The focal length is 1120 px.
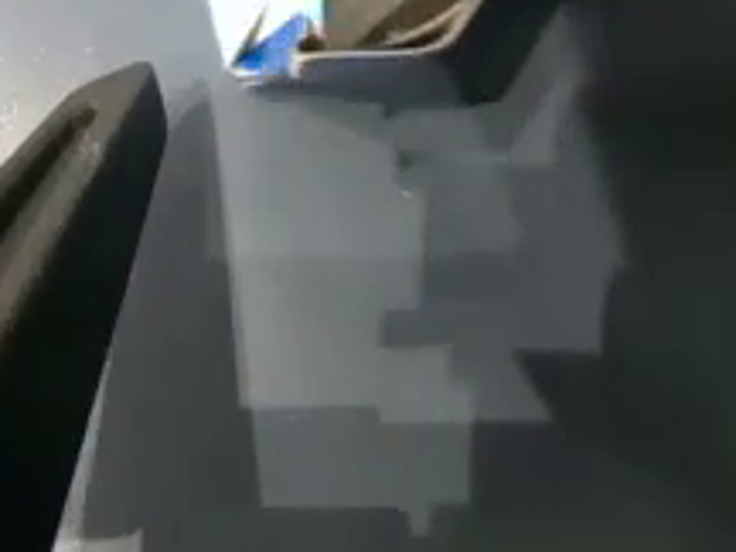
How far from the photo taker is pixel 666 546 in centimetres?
14.9

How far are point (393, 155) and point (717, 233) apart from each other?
47mm

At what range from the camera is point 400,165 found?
14.6 centimetres

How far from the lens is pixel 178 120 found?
0.468 ft

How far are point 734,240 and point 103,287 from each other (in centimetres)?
8.7

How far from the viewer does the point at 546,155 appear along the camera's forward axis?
0.150 meters

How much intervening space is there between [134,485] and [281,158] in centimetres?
4.2

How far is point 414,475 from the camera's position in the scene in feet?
0.471

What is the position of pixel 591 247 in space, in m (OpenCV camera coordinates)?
(0.030, -0.004, 0.150)

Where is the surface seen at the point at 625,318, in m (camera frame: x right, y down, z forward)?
(0.035, 0.006, 0.150)

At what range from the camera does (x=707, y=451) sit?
0.494ft

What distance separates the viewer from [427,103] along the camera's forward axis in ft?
0.479

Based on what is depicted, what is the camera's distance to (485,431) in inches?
5.72

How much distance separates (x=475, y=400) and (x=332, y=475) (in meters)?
0.020

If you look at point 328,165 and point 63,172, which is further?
point 328,165

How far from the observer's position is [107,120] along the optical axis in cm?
11.2

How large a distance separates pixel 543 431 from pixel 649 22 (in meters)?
0.059

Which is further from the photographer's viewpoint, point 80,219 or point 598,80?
point 598,80

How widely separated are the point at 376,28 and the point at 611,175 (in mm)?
45

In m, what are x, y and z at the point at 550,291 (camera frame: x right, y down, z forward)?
(0.024, 0.002, 0.148)
